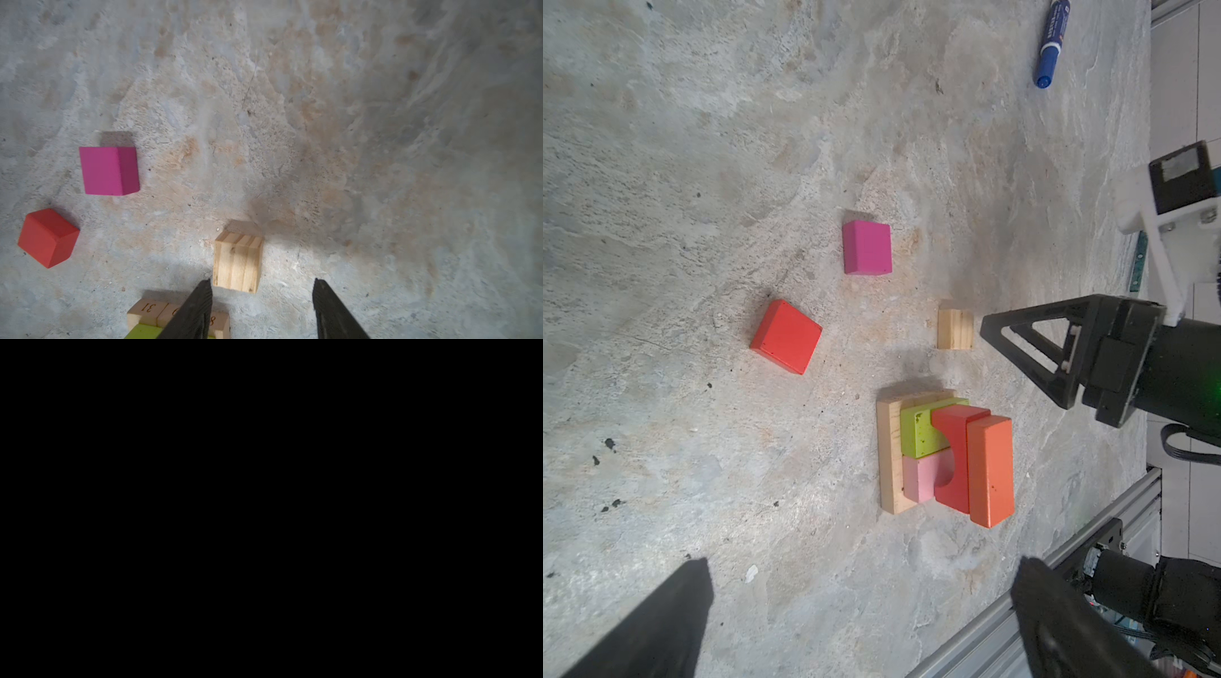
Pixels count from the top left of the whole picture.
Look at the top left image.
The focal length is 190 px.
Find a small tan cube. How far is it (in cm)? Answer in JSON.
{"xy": [237, 261], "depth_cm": 11.9}
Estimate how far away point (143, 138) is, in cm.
13.2
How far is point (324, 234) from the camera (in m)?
0.122
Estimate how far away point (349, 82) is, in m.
0.106
